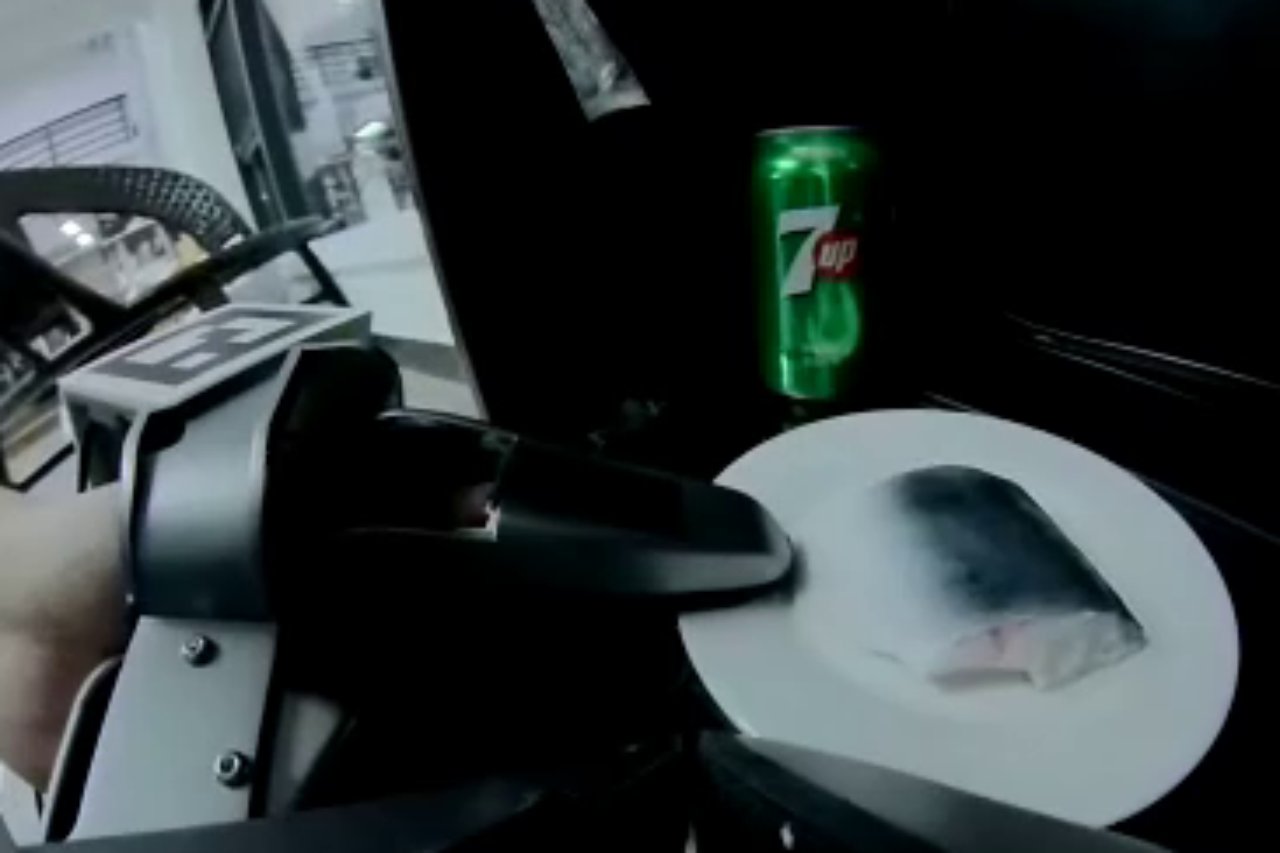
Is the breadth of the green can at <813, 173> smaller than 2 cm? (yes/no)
No

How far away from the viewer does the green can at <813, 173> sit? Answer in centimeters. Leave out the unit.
16.3

